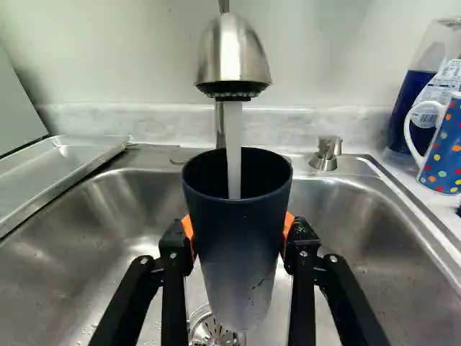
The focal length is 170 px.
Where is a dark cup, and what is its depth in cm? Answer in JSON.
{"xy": [238, 232], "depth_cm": 9.8}
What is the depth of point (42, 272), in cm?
24.6
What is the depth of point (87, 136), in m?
0.446
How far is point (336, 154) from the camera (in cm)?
32.7
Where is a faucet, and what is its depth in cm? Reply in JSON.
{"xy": [233, 71], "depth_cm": 9.8}
